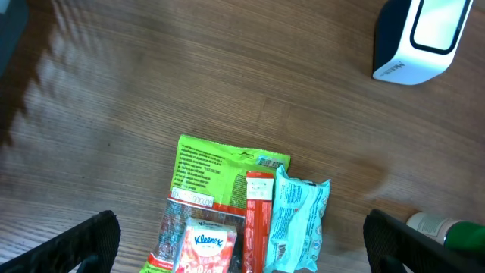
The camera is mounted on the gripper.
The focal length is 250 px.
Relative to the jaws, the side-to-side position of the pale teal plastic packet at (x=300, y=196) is 2.7 inches right.
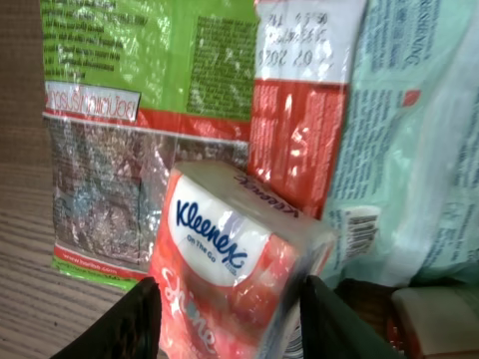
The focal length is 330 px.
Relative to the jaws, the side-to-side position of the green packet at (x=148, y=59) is 1.3 inches left.
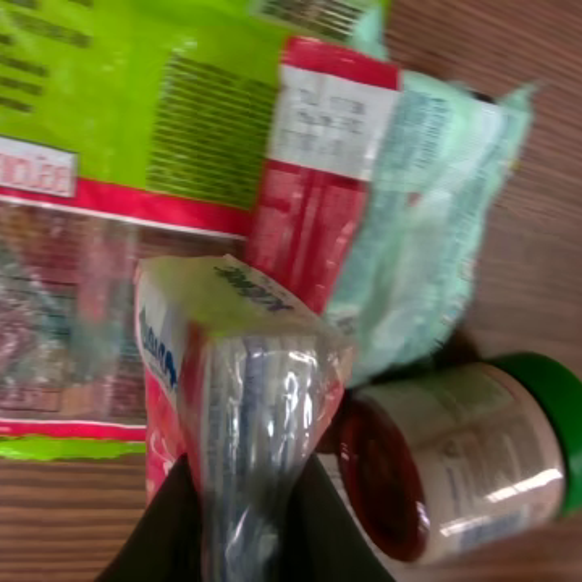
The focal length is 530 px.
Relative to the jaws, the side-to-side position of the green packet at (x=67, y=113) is 1.8 inches left.
